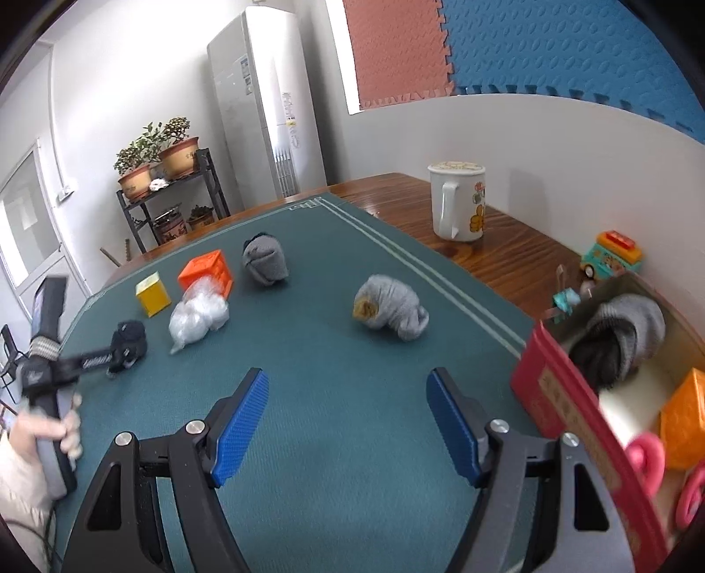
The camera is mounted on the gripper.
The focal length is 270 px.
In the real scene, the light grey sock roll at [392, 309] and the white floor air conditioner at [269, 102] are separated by 127 centimeters, point to point.
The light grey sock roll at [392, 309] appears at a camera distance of 21 centimeters.
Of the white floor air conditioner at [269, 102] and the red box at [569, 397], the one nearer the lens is the red box.
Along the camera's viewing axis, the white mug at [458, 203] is 31 centimeters out.
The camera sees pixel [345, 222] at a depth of 46 centimeters.
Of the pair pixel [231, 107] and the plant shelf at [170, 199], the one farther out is the plant shelf at [170, 199].
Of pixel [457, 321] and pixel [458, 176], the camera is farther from pixel [458, 176].
